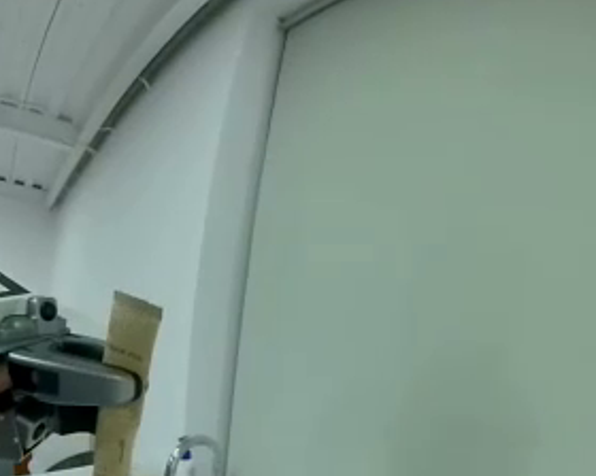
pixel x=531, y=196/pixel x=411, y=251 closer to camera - pixel x=531, y=196
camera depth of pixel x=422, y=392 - 56.5 cm
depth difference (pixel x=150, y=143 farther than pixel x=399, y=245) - 79.3 cm
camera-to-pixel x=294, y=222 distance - 94.3 cm
